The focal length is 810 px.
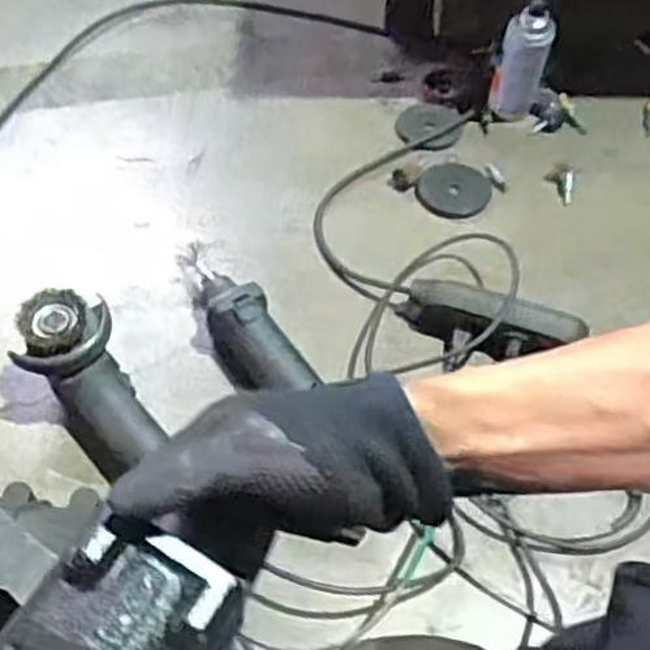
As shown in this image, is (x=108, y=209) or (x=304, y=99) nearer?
(x=108, y=209)

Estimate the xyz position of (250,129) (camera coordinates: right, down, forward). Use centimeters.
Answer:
(-10.4, -26.7, 112.7)

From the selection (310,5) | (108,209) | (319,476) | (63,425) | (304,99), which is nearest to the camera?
(319,476)

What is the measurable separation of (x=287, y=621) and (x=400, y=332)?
34.2 cm

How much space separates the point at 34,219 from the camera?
1014 millimetres

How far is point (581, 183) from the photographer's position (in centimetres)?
106.6

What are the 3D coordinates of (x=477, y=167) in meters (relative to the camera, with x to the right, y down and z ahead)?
(0.192, -0.201, 1.083)

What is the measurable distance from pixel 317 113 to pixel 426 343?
41.7cm

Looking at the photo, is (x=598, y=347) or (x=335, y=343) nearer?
(x=598, y=347)

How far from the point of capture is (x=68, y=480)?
0.795 m

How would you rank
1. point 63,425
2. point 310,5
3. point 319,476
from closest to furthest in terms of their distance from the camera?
point 319,476 < point 63,425 < point 310,5

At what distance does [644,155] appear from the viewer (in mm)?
1116

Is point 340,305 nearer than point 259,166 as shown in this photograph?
Yes

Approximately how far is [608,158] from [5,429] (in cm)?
80.6

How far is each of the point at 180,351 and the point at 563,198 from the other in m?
0.517

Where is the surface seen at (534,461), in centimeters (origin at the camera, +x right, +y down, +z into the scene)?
(8.9, 5.9, 35.9)

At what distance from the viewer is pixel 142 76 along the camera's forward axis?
1.248m

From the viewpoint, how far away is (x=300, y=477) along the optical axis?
341 millimetres

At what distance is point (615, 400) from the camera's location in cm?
34.9

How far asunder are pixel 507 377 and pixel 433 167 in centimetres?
75.4

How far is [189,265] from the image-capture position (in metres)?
0.938

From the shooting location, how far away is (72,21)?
4.492ft

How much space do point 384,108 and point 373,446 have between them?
0.893 meters
